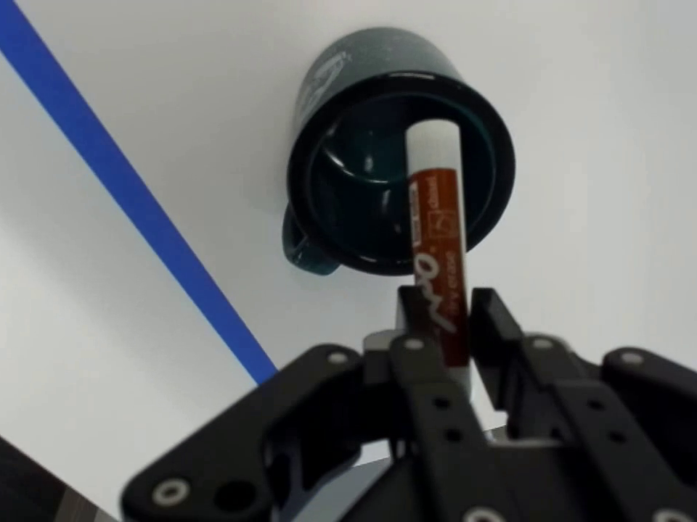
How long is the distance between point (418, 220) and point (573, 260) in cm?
26.0

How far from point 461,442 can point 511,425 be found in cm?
5.2

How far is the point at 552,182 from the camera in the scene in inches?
13.60

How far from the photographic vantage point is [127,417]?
464mm

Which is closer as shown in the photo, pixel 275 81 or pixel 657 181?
pixel 275 81

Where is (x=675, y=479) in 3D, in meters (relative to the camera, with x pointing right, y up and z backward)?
(0.047, -0.032, -0.077)

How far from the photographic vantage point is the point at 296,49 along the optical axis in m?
0.286

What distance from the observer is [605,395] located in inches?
3.94

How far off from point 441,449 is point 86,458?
0.511 meters

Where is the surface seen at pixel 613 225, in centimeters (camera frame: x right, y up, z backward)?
(18.3, 2.4, -36.9)

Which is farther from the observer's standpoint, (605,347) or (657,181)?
(605,347)

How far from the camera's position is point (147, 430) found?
0.476 m

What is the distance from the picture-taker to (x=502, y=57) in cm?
29.5

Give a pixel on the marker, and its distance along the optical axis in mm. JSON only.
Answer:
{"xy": [436, 217], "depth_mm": 164}

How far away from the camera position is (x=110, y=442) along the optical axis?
48.4cm

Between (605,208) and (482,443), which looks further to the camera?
(605,208)

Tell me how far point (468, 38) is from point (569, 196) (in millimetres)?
129

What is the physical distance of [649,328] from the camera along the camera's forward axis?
433 millimetres
